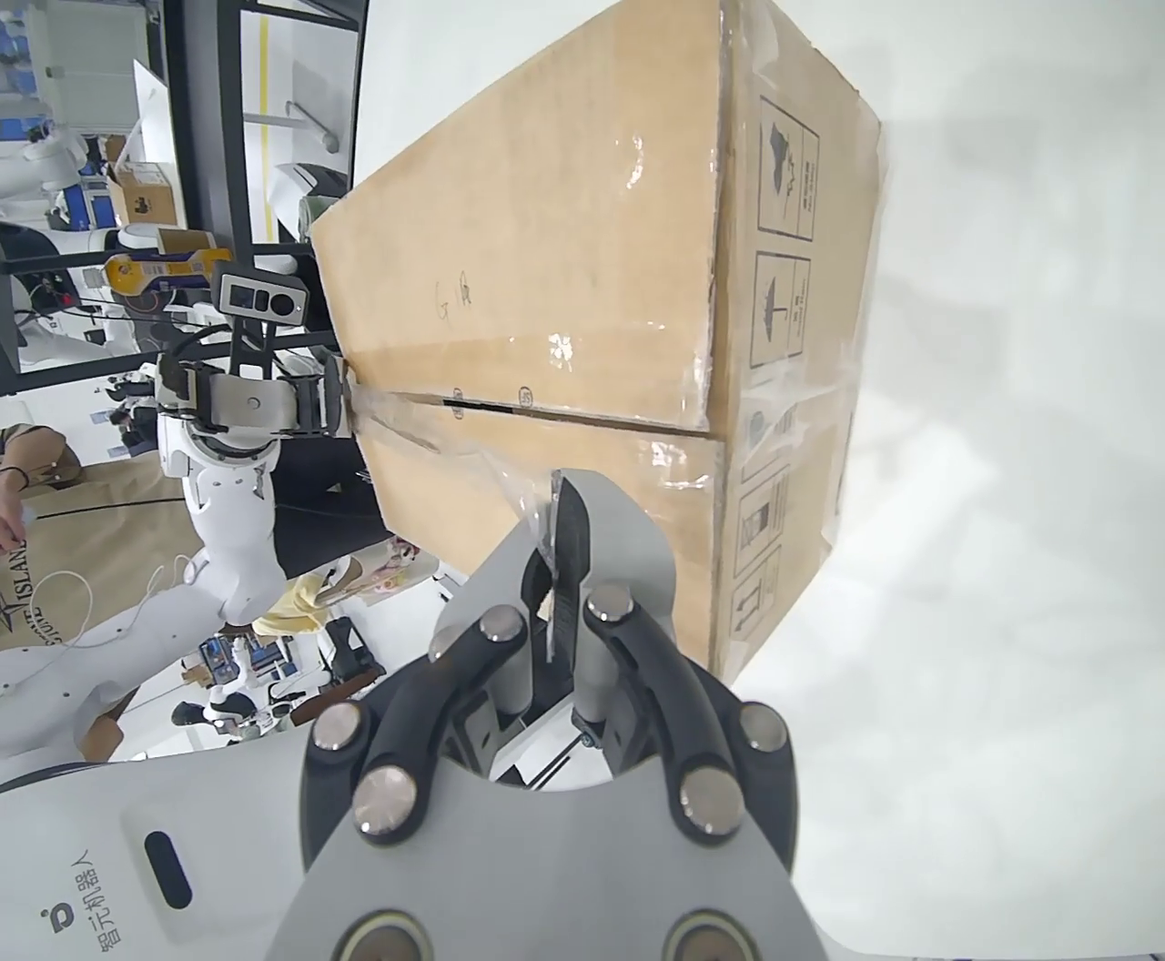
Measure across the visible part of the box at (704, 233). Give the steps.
Physical span ≈ 19.9 cm
Endpoints: (513, 463), (837, 74)
Apparent span = √((837 − 513)² + (463 − 74)²) = 506 px
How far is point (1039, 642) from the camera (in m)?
0.218
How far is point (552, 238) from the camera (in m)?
0.154
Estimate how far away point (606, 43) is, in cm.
11.8
